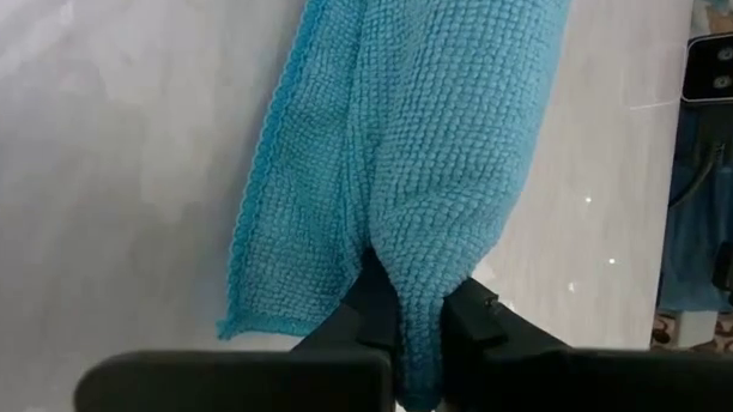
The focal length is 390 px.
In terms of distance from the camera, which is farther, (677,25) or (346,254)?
(677,25)

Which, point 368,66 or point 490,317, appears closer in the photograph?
point 490,317

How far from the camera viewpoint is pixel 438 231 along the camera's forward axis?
0.084 meters

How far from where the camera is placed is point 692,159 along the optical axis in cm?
29.0

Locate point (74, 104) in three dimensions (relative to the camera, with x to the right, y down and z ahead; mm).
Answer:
(-56, -19, 74)

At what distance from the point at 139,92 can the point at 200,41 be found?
18mm

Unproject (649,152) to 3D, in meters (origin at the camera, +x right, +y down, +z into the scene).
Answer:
(0.189, -0.035, 0.254)

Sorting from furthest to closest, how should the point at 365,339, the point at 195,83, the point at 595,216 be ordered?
the point at 595,216 > the point at 195,83 > the point at 365,339

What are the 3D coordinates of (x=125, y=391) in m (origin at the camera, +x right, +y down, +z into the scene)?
(-0.023, 0.017, 0.036)

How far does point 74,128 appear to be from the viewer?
7.5 centimetres

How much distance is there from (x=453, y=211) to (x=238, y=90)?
0.058 metres

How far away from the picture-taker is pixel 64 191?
2.93 inches

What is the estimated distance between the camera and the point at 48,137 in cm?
7.2

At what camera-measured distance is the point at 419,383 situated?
7.8 cm

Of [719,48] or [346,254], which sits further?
[719,48]

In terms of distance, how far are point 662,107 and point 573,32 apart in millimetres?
128

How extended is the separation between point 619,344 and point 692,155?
158mm

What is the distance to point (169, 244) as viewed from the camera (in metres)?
0.087

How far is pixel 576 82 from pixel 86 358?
219mm

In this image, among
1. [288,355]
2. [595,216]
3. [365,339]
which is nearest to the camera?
[288,355]

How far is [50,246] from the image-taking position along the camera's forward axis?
7.4 centimetres

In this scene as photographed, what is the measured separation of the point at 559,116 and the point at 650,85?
0.117 m

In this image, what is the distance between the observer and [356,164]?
100mm
